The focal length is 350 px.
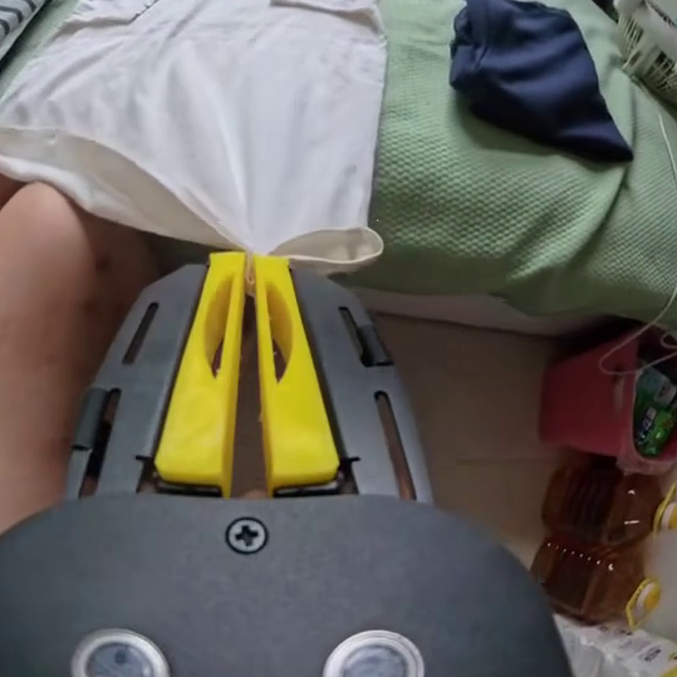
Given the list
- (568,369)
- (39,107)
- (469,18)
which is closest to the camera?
(39,107)

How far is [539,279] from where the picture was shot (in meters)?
0.388

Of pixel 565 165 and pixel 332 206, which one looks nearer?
pixel 332 206

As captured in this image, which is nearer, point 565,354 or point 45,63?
point 45,63

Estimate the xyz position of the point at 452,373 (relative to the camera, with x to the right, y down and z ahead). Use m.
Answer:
(0.285, 0.092, 0.872)

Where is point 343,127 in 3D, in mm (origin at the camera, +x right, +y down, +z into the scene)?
(13, -219, 328)

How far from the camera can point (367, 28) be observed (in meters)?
0.367

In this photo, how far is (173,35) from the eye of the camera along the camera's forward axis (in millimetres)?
335

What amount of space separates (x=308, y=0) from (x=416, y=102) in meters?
0.254

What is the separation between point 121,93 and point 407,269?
42.3 centimetres

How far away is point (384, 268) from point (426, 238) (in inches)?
2.24

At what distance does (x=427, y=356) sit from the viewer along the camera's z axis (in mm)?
865

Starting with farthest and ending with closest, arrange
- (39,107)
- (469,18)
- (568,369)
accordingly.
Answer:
(568,369) > (469,18) > (39,107)

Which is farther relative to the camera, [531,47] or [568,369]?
[568,369]

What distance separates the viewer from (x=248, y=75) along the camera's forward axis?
1.068 ft

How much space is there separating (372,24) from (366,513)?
558 millimetres

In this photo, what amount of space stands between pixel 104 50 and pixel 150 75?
0.142 m

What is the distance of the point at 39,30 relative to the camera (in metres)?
0.310

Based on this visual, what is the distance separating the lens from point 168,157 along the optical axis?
0.300 metres

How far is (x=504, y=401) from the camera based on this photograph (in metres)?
0.891

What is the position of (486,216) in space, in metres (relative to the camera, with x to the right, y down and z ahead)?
(0.171, -0.127, 0.366)

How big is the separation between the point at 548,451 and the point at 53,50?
1.439 m

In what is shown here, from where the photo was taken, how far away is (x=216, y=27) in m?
0.342
